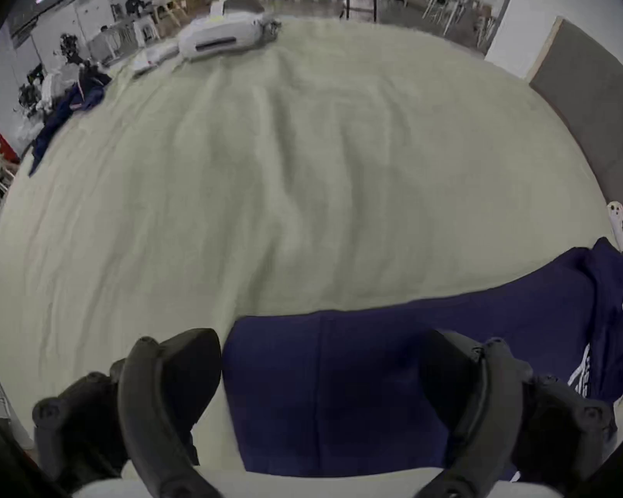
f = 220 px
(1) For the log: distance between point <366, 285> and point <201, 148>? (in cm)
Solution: About 19.6 cm.
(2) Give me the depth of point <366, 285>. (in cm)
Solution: About 14.3 cm.
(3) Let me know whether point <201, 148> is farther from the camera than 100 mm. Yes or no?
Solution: Yes.
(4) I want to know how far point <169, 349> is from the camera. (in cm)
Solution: About 6.9 cm.
